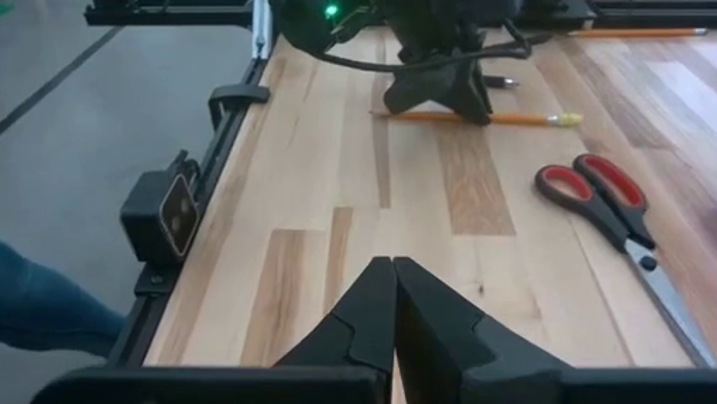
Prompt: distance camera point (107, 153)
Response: 1.909 m.

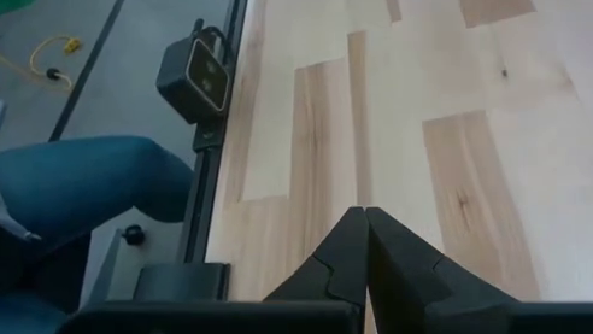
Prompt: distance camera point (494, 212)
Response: 0.195 m.

